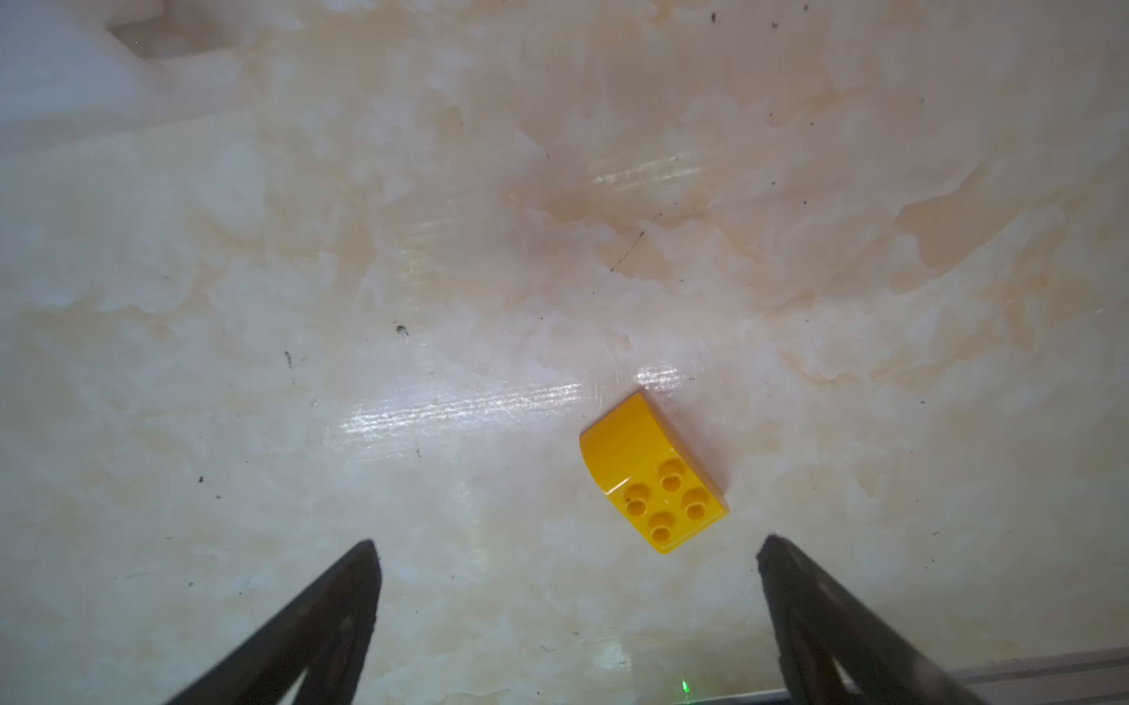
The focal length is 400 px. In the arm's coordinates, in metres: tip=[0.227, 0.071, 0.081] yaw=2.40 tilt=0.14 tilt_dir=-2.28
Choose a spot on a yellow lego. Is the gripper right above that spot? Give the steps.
Yellow lego: at (664, 495)
Going straight down, the gripper lands at: (566, 411)
Error right in the picture: about 0.038 m
Error up in the picture: about -0.024 m
Picture right, in the arm's axes = (cos(yaw), sin(yaw)) = (cos(2.40), sin(2.40)) = (-0.737, 0.675)
Picture up, in the arm's axes = (-sin(yaw), cos(yaw)) = (-0.675, -0.737)
Move = error right * picture right + error up * picture up = 0.038 * (-0.737, 0.675) + (-0.024) * (-0.675, -0.737) = (-0.012, 0.043) m
Target = tip + move = (0.227, 0.071) + (-0.012, 0.043) = (0.215, 0.114) m
Length of the move = sqrt((-0.012)^2 + 0.043^2) = 0.045 m
Lined up (within 0.02 m)? 0.045 >= 0.02, so no
